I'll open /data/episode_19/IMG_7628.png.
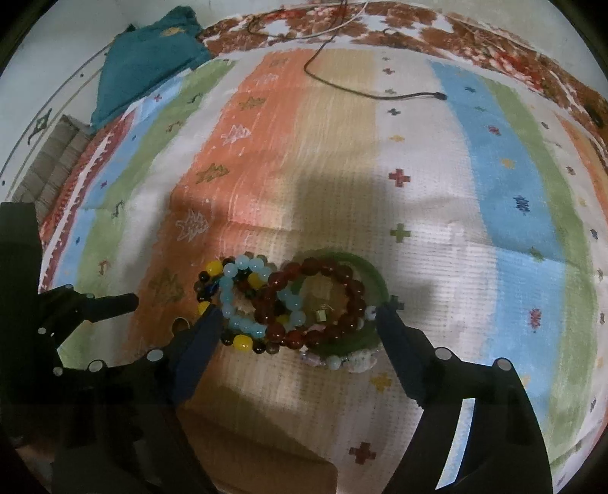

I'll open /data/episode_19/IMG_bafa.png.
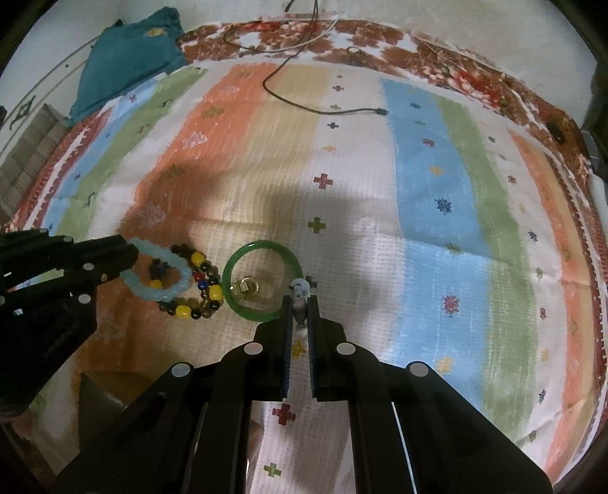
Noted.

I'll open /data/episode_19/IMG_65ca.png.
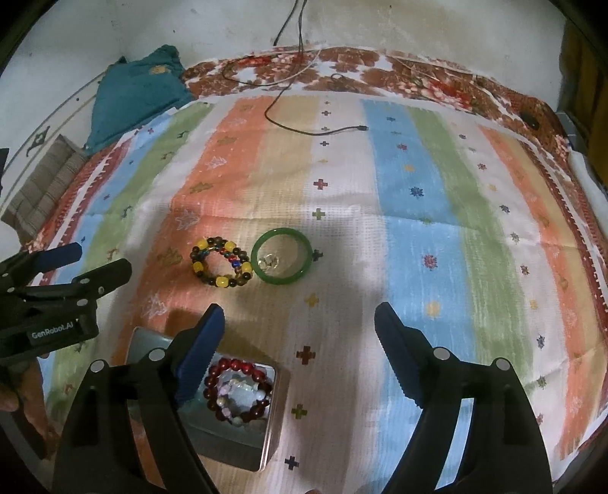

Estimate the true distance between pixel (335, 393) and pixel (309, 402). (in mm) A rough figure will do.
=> 26 millimetres
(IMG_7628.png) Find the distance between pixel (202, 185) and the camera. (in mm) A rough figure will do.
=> 227 millimetres
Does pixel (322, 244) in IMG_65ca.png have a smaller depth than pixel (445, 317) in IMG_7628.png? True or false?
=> false
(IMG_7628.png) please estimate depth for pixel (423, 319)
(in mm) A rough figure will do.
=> 146 millimetres
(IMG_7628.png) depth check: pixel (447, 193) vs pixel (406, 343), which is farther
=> pixel (447, 193)
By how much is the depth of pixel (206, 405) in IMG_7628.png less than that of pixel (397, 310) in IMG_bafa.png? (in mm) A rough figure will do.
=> 41 millimetres
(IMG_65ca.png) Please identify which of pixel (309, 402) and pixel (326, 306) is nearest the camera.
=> pixel (309, 402)
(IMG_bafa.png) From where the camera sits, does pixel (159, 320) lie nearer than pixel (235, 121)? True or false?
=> true
